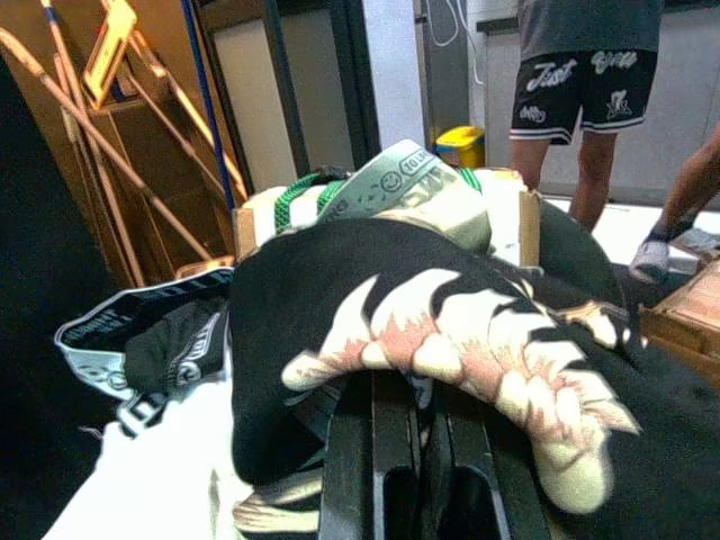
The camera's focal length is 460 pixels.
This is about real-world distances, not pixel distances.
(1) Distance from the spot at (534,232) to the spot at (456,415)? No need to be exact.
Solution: 26 cm.
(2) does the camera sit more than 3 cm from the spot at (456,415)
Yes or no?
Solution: Yes.
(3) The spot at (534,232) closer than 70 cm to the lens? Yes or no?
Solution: Yes.
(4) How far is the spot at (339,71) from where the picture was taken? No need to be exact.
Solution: 88 cm.
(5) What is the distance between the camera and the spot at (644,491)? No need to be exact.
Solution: 7 cm.
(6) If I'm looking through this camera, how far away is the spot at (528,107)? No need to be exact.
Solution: 103 cm.
